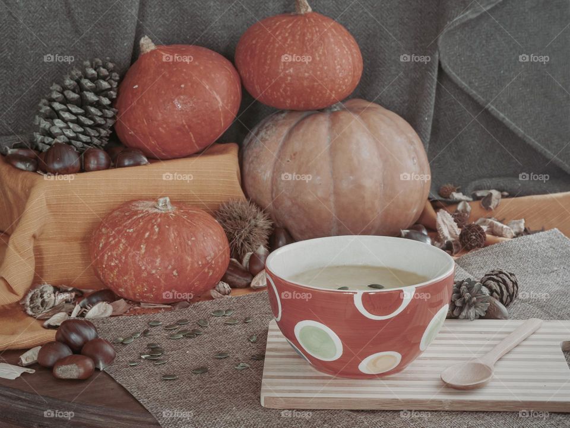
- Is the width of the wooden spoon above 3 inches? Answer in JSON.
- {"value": false}
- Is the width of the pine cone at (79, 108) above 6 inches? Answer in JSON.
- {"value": false}
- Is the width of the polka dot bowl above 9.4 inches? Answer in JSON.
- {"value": false}
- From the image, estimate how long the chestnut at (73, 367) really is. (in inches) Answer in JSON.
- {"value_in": 1.3}
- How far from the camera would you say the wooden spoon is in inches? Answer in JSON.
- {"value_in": 26.1}
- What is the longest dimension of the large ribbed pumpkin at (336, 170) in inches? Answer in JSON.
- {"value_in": 8.2}
